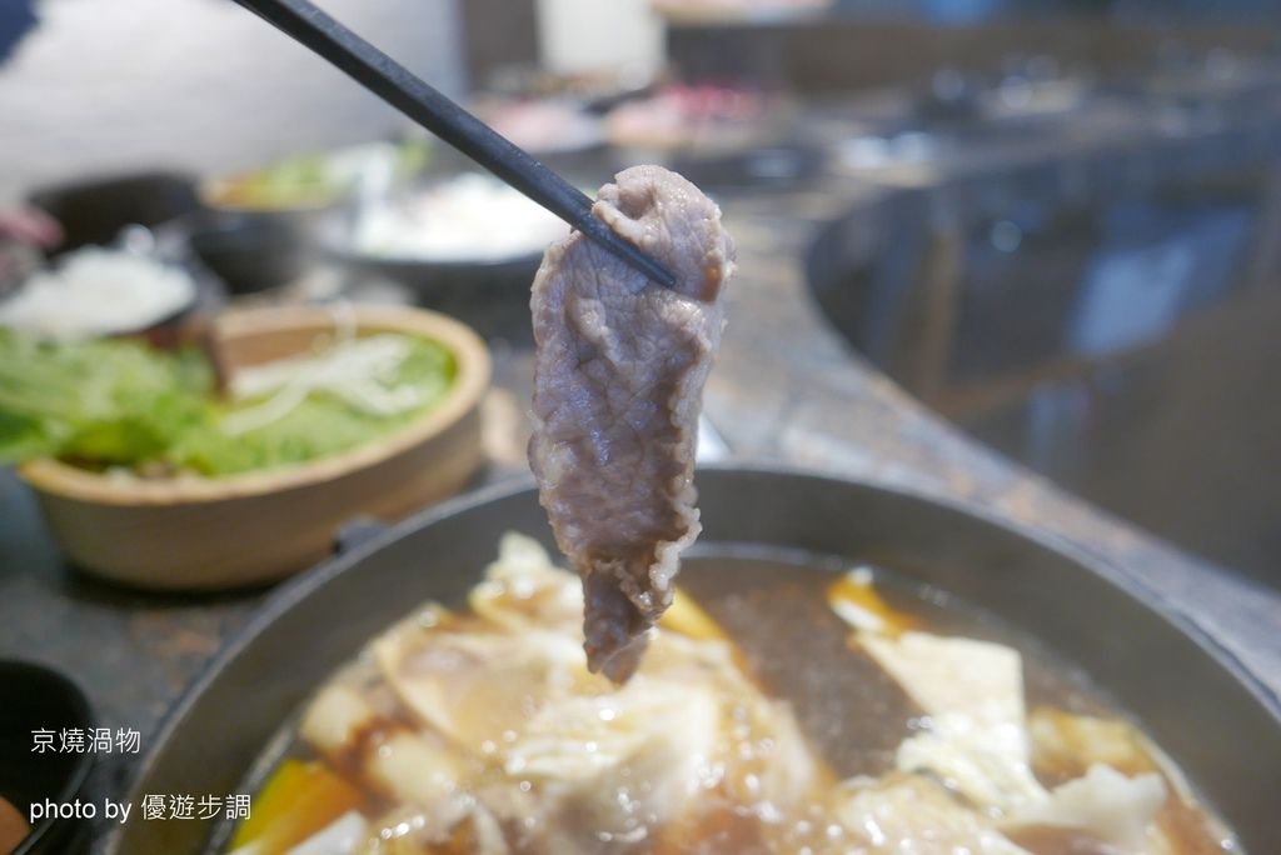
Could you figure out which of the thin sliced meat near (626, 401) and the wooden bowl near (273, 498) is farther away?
wooden bowl
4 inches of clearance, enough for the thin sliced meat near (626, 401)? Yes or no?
yes
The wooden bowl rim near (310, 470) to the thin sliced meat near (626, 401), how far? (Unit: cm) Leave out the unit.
17.1
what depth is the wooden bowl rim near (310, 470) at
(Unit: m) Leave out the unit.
0.381
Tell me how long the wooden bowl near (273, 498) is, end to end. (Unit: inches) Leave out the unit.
6.5
